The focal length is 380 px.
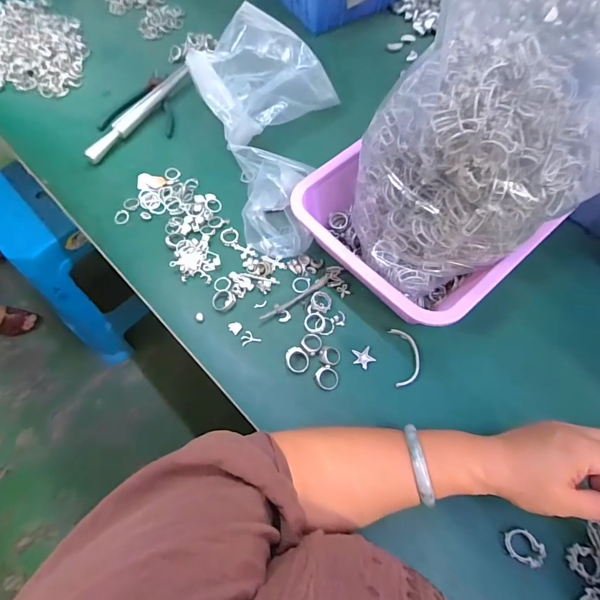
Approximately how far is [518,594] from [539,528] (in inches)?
2.36

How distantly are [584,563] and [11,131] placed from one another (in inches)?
34.23

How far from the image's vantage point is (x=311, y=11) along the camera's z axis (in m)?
0.650

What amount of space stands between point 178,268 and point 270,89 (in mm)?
285

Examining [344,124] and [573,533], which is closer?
[573,533]

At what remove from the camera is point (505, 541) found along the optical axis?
339mm

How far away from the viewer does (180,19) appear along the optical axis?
69.2cm

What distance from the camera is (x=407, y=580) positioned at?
0.805ft

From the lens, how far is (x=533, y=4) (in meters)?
0.617

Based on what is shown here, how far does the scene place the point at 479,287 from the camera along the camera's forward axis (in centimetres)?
36.8

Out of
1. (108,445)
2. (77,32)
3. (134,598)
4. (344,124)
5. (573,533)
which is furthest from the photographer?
(108,445)

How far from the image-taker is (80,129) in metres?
0.576

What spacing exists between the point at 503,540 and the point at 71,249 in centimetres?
92.2

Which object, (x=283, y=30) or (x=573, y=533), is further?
(x=283, y=30)

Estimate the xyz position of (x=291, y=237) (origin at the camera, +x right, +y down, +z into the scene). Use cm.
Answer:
(-1.0, -7.6, 46.6)

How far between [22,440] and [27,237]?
641mm

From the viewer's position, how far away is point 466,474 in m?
0.303

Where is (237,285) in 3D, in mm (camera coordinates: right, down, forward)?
(-76, -17, 451)

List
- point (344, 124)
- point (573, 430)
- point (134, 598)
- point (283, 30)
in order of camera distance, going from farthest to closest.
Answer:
point (344, 124)
point (283, 30)
point (573, 430)
point (134, 598)

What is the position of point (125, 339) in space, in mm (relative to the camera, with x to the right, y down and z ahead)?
(-517, 117, 1087)

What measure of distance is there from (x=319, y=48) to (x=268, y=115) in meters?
0.220

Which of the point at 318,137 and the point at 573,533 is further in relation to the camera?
the point at 318,137

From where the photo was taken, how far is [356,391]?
0.399 meters
